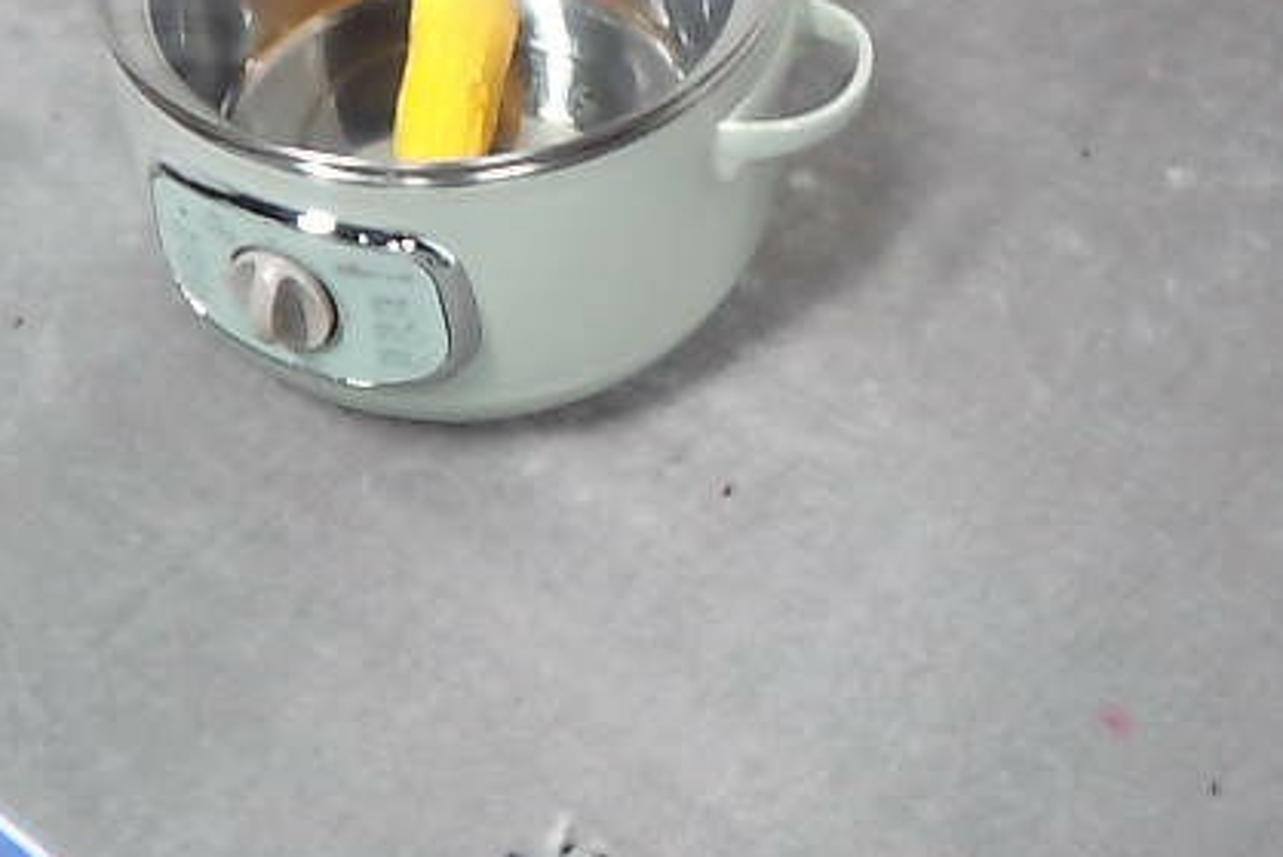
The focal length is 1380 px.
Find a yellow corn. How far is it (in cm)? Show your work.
Location: (458, 56)
Opposite edges: (410, 49), (513, 64)
Apparent size = sqrt((513 - 410)^2 + (64 - 49)^2) = 104 px
Actual size ≈ 4.2 cm
Distance from the camera = focal length * actual size / apparent size = 1380 * 4.2 / 104 = 55.7 cm
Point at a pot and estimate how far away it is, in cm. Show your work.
Location: (477, 228)
Opposite edges: (139, 155), (793, 155)
Apparent size = 793 - 139 = 654 px
Actual size ≈ 22.5 cm
Distance from the camera = focal length * actual size / apparent size = 1380 * 22.5 / 654 = 47.5 cm
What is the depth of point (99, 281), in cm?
57.9
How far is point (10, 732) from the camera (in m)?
0.478
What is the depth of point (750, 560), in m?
0.507
